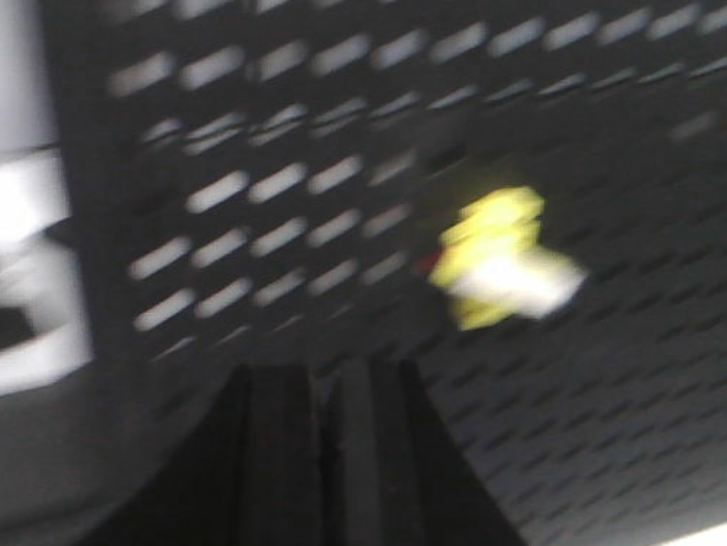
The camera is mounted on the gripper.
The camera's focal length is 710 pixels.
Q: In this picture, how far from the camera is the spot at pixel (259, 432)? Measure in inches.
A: About 3.5 inches
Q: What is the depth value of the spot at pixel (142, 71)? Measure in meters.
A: About 0.167 meters
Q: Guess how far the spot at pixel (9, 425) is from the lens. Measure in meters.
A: About 0.266 meters
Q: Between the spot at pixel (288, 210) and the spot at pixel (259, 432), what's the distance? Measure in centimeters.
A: About 11.5 centimeters
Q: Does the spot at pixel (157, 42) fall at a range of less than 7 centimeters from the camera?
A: No
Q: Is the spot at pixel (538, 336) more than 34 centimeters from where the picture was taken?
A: No
